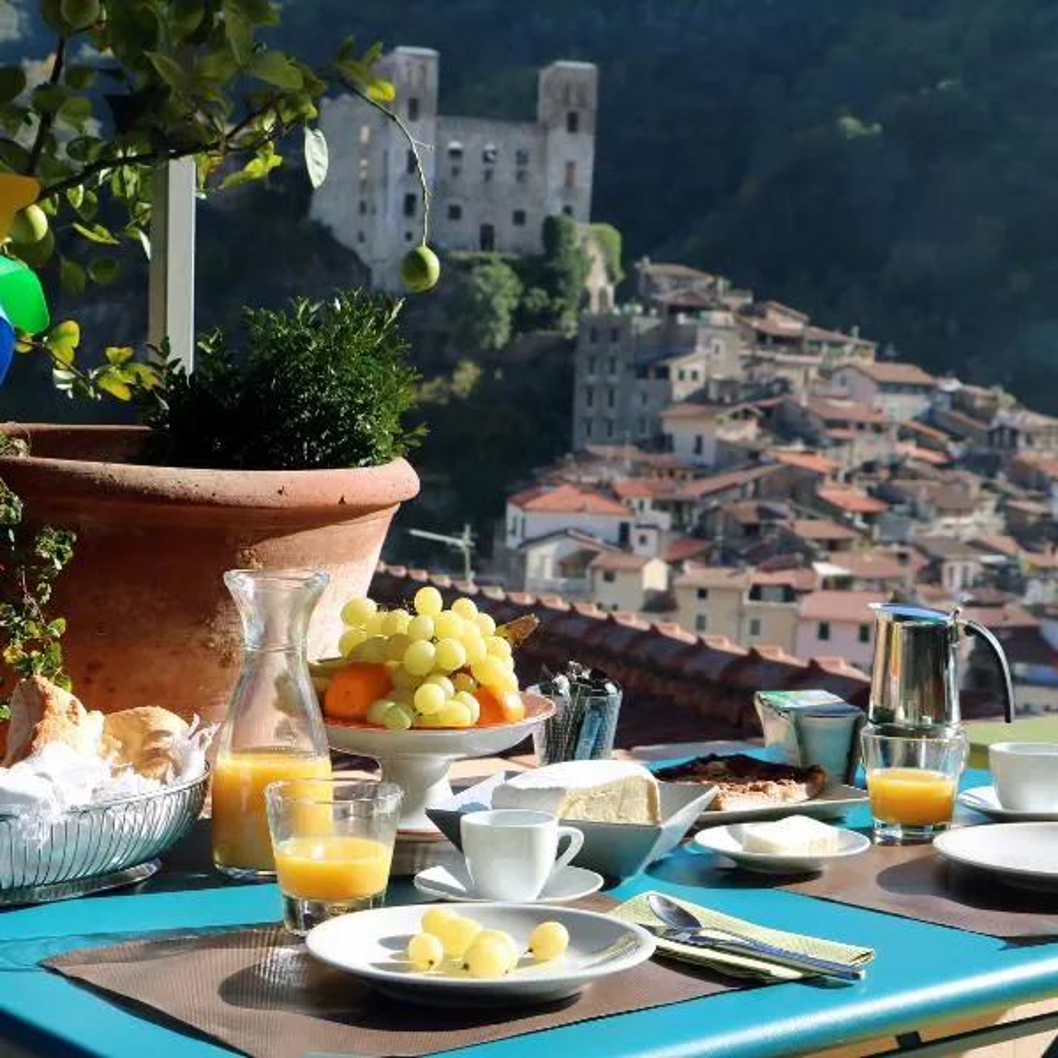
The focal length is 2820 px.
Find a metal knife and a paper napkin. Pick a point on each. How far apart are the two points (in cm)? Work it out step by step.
Metal knife: pixel (759, 953), depth: about 169.9 cm
Paper napkin: pixel (746, 931), depth: about 176.2 cm
Difference in the image plane: about 0.5 cm
Depth difference = 176.2 - 169.9 = 6.3 cm
Distance = sqrt(difference in the image plane^2 + depth difference^2) = sqrt(0.5^2 + 6.3^2) = 6.3 cm
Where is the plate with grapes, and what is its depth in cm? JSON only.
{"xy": [482, 963], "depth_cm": 163.1}
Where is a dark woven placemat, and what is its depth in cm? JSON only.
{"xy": [335, 1004], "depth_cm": 162.9}
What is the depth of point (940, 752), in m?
2.084
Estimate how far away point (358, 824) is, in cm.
175.9
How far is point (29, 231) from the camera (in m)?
2.415
